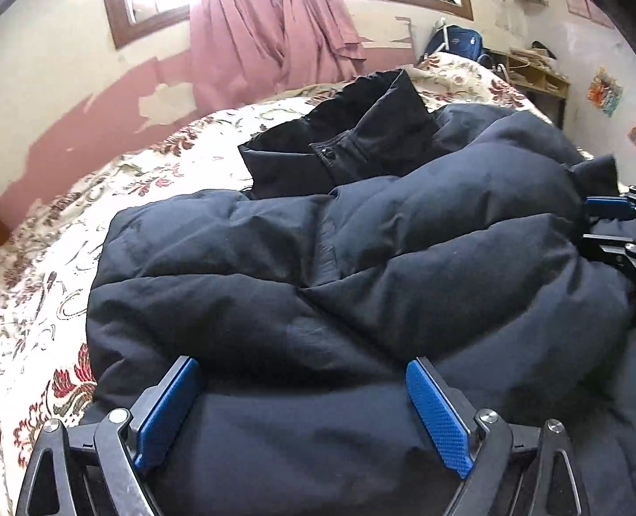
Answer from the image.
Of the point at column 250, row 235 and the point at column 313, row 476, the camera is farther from the point at column 250, row 235.
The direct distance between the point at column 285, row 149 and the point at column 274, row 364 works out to nine inches.
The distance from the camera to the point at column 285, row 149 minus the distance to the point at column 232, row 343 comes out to seven inches.
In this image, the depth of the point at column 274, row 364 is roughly four inches.
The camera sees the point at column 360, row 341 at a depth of five inches.
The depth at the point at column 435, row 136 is ten inches.
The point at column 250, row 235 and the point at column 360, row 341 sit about three inches from each other.
